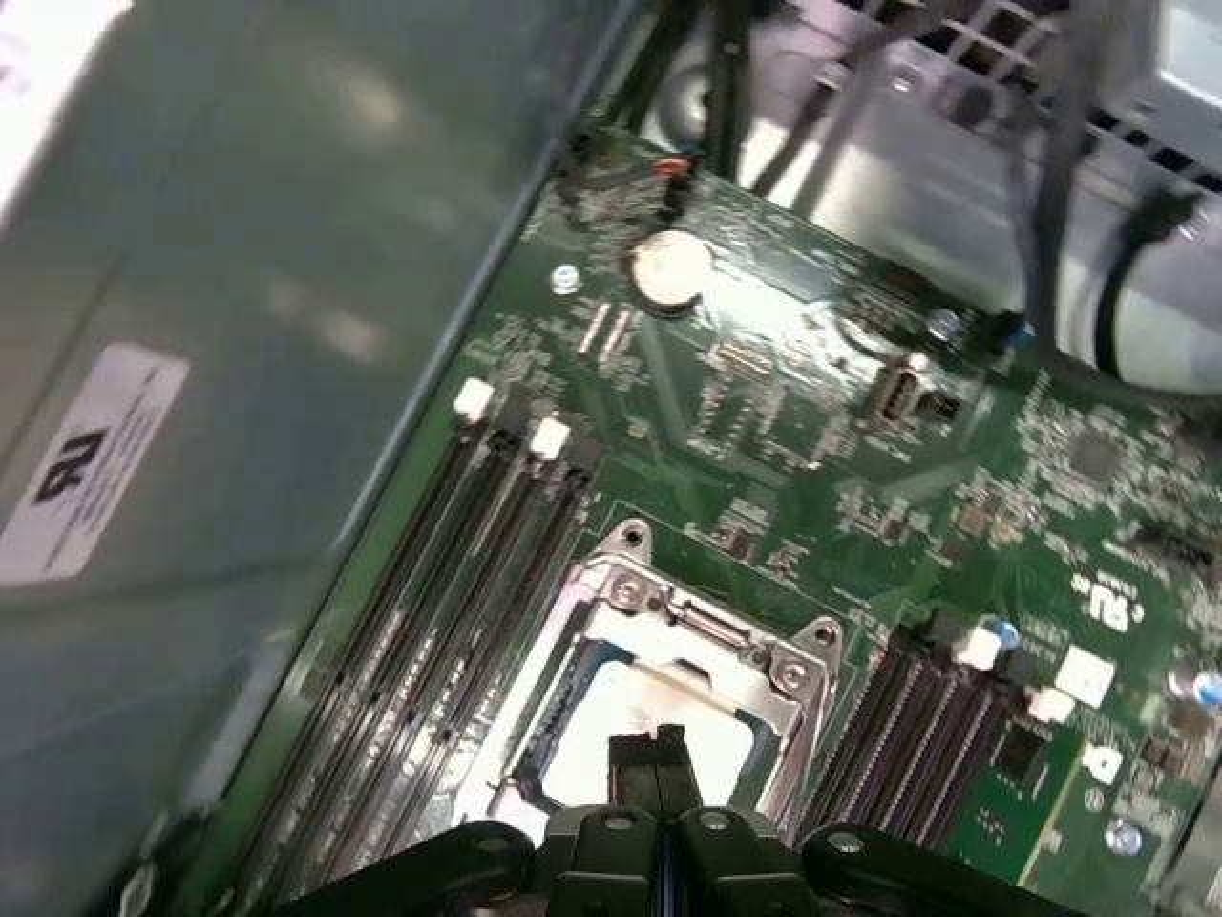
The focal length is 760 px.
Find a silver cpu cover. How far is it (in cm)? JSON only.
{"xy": [634, 654], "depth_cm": 18.8}
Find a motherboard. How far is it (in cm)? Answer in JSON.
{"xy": [736, 486], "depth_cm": 19.8}
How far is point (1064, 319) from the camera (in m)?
0.215
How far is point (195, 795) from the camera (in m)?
0.186
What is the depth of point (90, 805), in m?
0.134
